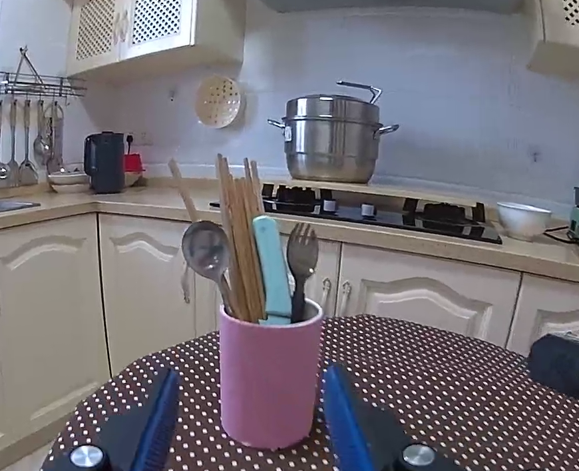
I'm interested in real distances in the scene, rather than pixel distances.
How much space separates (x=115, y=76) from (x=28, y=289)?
43.90 inches

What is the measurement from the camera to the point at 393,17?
4.259 ft

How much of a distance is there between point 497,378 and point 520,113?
1.091 metres

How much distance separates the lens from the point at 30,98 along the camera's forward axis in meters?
1.429

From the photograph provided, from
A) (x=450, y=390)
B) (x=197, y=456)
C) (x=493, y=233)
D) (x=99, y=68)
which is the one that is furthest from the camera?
(x=99, y=68)

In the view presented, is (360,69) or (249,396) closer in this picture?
(249,396)

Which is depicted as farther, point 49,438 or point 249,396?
point 49,438

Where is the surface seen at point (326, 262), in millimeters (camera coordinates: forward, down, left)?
(932, 60, -84)

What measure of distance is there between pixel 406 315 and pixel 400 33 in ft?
3.294

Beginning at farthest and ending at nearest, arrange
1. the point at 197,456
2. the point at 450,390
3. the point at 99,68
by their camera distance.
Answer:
1. the point at 99,68
2. the point at 450,390
3. the point at 197,456

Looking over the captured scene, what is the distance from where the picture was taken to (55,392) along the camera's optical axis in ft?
3.616

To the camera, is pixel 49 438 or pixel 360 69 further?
pixel 360 69

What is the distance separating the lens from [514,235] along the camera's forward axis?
0.917 metres

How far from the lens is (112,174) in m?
1.435

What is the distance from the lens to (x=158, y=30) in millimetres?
1347

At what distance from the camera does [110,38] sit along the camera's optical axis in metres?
1.450

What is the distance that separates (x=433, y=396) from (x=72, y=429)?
1.149 ft

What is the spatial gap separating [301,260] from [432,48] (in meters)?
1.237

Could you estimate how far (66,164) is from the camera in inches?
65.54

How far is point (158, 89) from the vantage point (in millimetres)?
1754

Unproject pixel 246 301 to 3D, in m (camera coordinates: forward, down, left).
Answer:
(0.337, 0.055, 0.035)

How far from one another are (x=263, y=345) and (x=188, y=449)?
110 millimetres

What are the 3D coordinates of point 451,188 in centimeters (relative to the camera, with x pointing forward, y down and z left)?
(131.6, -16.8, -55.2)
